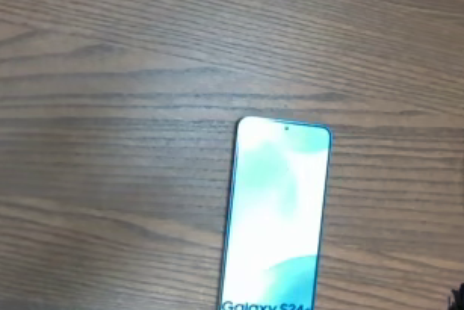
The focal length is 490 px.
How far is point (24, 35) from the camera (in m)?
0.348
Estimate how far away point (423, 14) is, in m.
0.410
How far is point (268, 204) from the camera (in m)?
0.376
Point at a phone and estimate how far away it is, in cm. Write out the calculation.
Location: (283, 148)
Edges: (228, 219), (320, 229)
Apparent span = sqrt((320 - 228)**2 + (229 - 219)**2) = 93 px
Physical span ~ 7.3 cm
Depth = focal length * physical span / apparent span = 490 * 7.3 / 93 = 38.5 cm
